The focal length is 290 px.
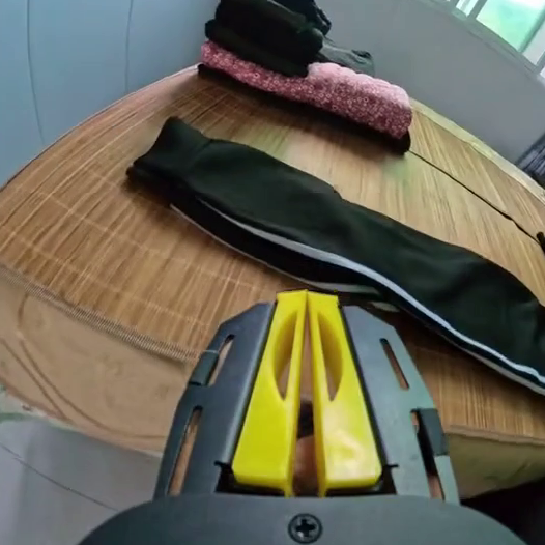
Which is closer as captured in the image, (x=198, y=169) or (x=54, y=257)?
(x=54, y=257)

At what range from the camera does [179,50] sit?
1.76 m

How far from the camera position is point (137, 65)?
1.44 m

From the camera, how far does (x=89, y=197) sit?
15.60 inches

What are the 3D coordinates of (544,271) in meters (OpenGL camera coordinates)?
(0.973, 0.029, -0.765)

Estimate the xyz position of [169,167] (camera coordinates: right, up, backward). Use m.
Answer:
(-0.162, 0.165, -0.431)

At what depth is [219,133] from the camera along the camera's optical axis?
0.62 m

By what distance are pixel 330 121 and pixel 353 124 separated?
7.3cm

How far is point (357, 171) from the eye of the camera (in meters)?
0.69

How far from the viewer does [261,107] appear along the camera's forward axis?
2.535 feet

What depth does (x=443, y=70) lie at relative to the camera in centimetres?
191.3

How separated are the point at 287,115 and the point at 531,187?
5.935 feet

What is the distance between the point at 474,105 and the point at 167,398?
10.015 feet

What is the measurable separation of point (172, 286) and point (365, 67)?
1.35m

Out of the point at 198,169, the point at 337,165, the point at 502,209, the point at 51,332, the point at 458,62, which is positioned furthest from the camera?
the point at 458,62

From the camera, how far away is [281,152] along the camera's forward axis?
64.7 centimetres

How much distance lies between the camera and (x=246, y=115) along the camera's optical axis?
0.71 meters

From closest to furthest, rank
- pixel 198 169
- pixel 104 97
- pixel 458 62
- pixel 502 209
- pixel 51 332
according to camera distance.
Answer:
pixel 51 332, pixel 198 169, pixel 502 209, pixel 104 97, pixel 458 62

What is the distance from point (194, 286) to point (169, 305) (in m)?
0.04

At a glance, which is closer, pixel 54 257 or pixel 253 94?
pixel 54 257

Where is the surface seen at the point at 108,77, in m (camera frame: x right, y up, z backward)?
(-0.909, 1.070, -1.269)

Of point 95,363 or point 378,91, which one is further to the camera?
point 378,91

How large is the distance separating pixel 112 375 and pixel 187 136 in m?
0.39
